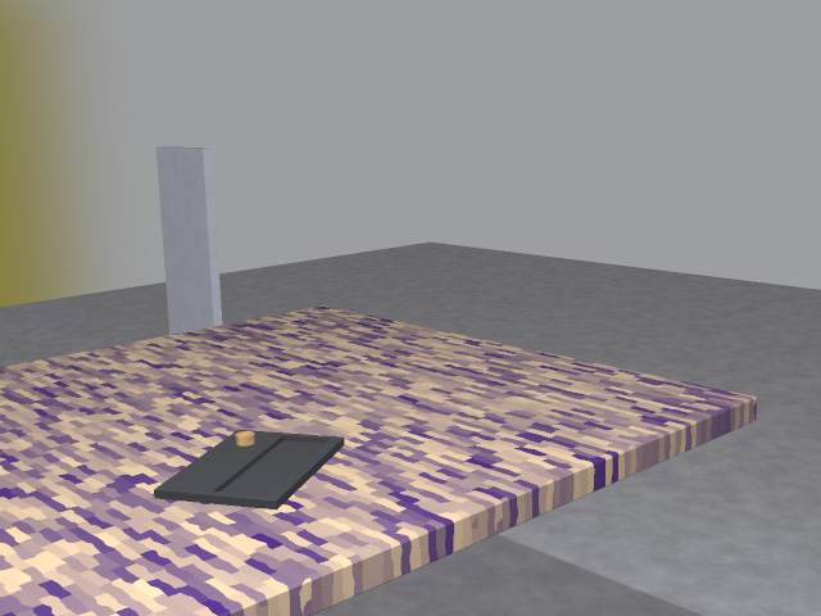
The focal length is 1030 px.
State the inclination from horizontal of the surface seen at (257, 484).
approximately 0°
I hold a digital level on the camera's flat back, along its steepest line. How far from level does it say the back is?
approximately 78°
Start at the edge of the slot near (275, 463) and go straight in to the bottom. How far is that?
approximately 0.5 cm
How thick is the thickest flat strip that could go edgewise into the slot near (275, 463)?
approximately 5.1 cm
